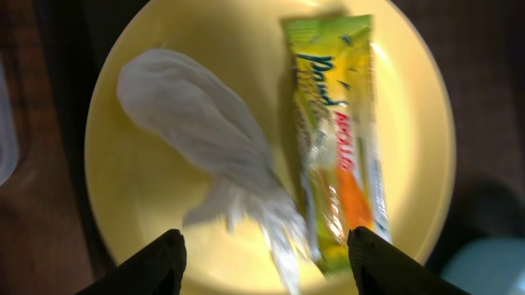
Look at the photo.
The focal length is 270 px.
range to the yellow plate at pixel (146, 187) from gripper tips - 6.0 cm.
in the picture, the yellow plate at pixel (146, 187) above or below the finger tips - Above.
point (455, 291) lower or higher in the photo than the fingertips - Lower.
